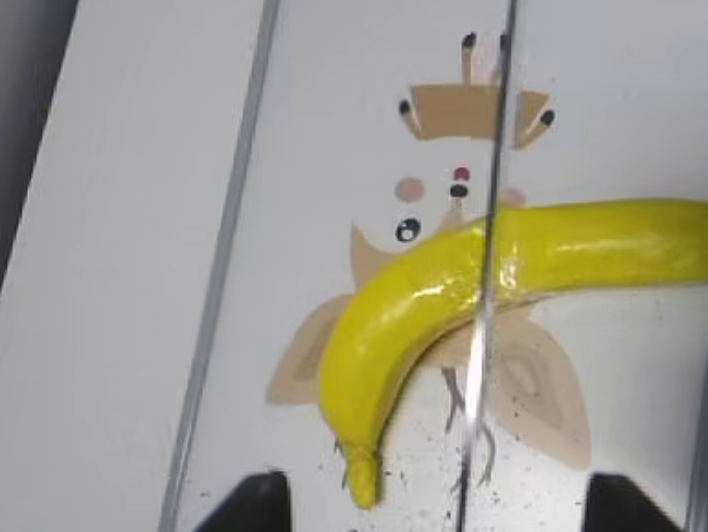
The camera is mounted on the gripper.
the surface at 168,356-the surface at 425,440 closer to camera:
the surface at 425,440
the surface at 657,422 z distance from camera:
32.7 cm
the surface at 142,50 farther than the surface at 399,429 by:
10.1 cm
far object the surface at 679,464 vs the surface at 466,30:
the surface at 466,30
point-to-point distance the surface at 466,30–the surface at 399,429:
17.3 cm
